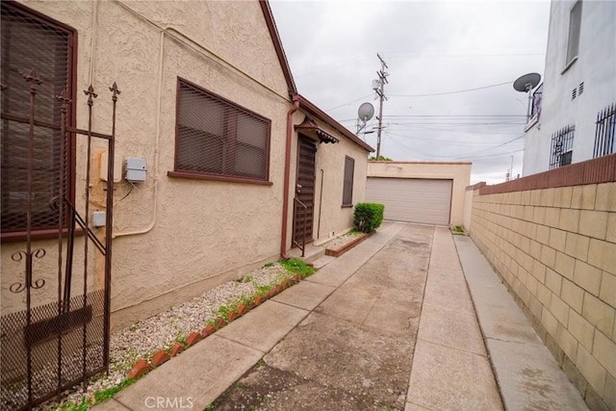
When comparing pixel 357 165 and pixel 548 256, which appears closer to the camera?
pixel 548 256

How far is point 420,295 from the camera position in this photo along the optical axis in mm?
4473

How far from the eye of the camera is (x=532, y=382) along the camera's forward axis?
2.40m

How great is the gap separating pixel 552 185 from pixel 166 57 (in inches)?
184

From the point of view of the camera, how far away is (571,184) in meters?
2.87

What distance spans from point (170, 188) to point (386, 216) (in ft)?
43.6

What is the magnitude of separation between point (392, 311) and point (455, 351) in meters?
1.01

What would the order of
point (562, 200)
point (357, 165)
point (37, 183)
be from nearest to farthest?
point (37, 183) → point (562, 200) → point (357, 165)

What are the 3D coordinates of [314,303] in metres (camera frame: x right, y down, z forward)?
(0.09, 1.37, 3.87)

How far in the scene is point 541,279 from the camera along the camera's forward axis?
335 cm

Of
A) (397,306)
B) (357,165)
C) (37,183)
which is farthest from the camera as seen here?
(357,165)

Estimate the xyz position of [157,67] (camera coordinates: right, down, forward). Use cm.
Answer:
(-156, -142, 287)

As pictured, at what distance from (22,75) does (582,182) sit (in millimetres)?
4775

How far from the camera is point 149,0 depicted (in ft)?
9.08

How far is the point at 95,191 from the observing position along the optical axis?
2.46 metres

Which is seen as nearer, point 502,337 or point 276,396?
point 276,396

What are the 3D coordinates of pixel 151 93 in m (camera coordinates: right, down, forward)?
(-1.60, -1.14, 2.84)

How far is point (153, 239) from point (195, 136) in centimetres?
134

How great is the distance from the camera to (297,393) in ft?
7.20

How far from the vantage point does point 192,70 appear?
10.8 ft

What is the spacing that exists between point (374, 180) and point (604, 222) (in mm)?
13367

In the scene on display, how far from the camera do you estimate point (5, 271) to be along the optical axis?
1.96 m

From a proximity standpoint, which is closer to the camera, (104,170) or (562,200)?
(104,170)
